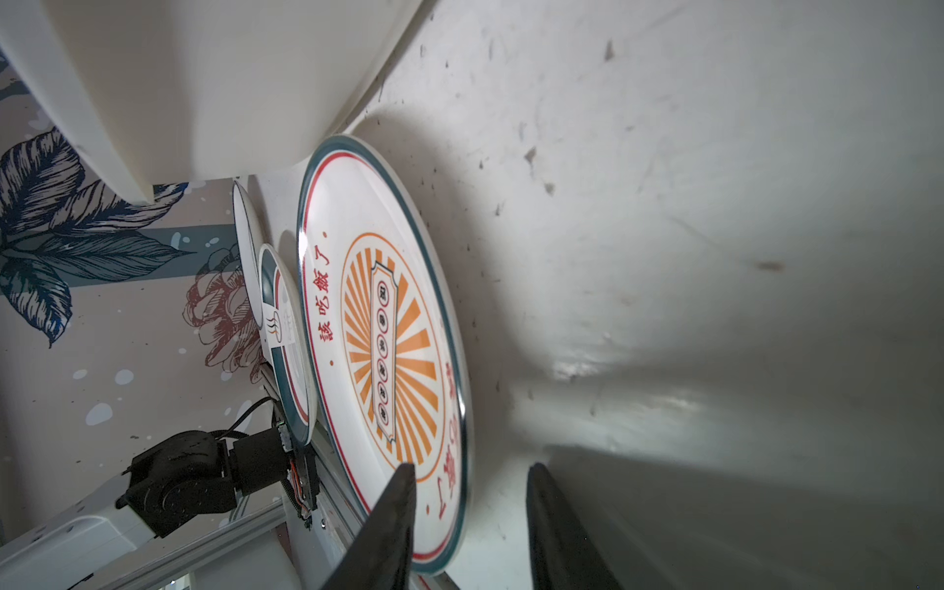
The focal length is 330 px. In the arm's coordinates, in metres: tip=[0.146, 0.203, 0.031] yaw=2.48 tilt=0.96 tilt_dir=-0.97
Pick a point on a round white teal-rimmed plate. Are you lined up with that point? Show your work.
Round white teal-rimmed plate: pixel (381, 326)
Spot straight below the gripper: (468, 478)
Error right in the picture ≈ -0.081 m
Error up in the picture ≈ 0.019 m
Picture right, in the arm's axes = (cos(yaw), sin(yaw)) = (cos(2.48), sin(2.48)) = (-0.789, 0.614)
Picture up, in the arm's axes = (-sin(yaw), cos(yaw)) = (-0.614, -0.789)
Move = error right × picture right + error up × picture up = -0.081 × (-0.789, 0.614) + 0.019 × (-0.614, -0.789) = (0.052, -0.065) m
New position = tip + move = (0.146, 0.203) + (0.052, -0.065) = (0.198, 0.138) m
Distance to move = √(0.052² + (-0.065)²) = 0.083 m
Lined up (within 0.02 m)? 0.083 ≥ 0.02, so no
